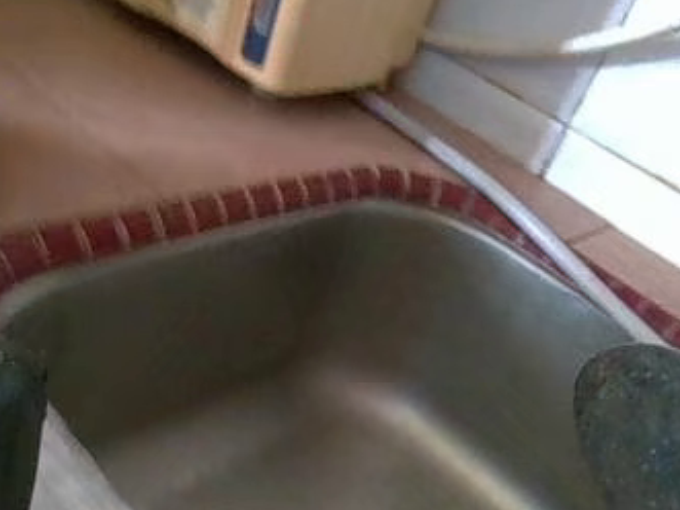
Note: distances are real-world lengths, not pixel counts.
[INFO] est. distance the point at (142, 97) to the point at (625, 342): 0.291 m.
[INFO] the point at (40, 315) distance from lens: 0.329 m.
[INFO] greater camera distance (the point at (167, 196), the point at (142, 97)): The point at (142, 97).
[INFO] the point at (625, 342) observed depth: 0.429 m.
